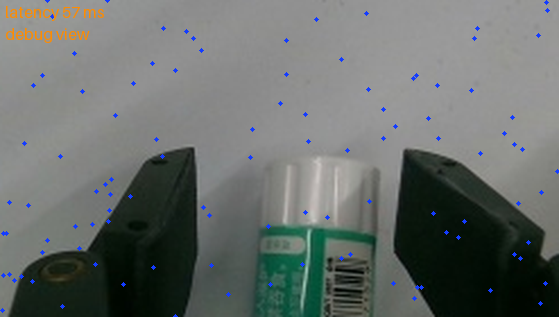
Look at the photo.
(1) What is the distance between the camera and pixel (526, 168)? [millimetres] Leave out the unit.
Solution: 131
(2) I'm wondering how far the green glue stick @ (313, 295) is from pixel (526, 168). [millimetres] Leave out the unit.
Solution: 73
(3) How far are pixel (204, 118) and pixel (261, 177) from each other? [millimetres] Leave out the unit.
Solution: 21
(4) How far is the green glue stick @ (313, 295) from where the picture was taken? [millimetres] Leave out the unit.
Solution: 94
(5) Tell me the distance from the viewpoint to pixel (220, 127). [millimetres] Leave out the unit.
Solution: 125
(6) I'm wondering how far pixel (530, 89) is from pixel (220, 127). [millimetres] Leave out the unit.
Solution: 85
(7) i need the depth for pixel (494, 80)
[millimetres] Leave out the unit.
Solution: 137
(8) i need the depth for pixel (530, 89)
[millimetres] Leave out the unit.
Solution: 137
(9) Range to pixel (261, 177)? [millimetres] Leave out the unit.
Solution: 123
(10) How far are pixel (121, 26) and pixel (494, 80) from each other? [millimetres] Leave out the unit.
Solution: 101
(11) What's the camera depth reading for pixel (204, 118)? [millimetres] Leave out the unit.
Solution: 125
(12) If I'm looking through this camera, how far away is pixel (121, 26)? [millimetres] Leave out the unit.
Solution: 128
